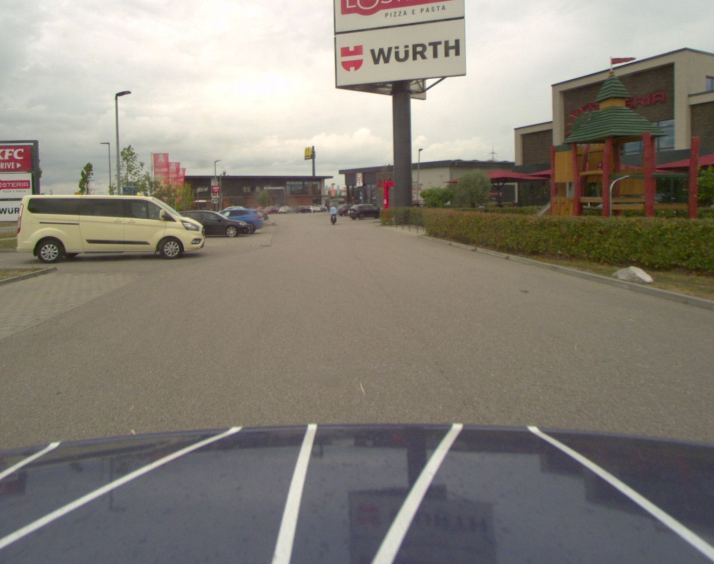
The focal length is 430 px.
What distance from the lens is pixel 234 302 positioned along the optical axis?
748 cm

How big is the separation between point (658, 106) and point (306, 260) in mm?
24850

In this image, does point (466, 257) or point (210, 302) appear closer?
point (210, 302)

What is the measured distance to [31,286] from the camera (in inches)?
356

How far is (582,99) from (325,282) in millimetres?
28531

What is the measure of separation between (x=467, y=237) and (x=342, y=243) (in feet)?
17.4

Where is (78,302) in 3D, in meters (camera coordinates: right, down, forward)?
(-5.16, 0.38, 7.59)

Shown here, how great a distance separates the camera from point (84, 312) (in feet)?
22.7

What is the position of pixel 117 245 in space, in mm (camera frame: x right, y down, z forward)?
(-7041, -1045, 11891)

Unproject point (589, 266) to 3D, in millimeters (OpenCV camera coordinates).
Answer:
(5078, -430, 10211)

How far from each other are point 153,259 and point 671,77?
95.6 ft

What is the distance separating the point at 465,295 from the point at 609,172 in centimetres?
750

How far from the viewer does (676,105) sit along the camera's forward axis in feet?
80.8

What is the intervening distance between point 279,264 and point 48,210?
7.68 metres

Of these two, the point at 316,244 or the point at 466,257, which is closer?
the point at 466,257

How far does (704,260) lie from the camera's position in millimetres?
8602

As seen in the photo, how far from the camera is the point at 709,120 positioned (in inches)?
940

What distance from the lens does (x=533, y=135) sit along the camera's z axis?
32.9 meters

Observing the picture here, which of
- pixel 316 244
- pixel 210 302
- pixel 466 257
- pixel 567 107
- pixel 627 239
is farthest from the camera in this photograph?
pixel 567 107

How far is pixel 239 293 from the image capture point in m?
8.29

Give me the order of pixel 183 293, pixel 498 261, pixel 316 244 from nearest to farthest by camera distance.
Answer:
pixel 183 293
pixel 498 261
pixel 316 244

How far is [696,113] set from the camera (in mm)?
24279
